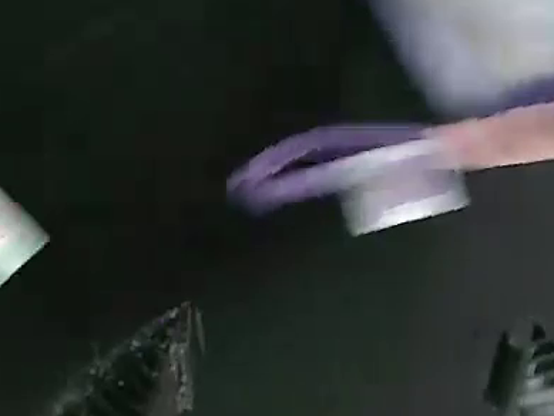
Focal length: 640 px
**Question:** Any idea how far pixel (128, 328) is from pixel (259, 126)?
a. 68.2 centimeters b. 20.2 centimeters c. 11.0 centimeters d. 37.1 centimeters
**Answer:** c. 11.0 centimeters

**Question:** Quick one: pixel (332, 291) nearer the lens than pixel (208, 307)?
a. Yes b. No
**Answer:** b. No

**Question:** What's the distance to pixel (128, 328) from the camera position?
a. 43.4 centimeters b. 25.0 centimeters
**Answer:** b. 25.0 centimeters

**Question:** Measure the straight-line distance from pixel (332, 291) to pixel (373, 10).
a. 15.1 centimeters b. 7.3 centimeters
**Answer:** a. 15.1 centimeters

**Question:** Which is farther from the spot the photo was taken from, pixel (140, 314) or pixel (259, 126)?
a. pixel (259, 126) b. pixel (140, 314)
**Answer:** a. pixel (259, 126)

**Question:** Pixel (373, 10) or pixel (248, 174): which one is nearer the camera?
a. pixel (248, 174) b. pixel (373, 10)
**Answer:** a. pixel (248, 174)

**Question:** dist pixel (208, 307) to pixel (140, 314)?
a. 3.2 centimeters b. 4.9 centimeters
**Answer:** a. 3.2 centimeters

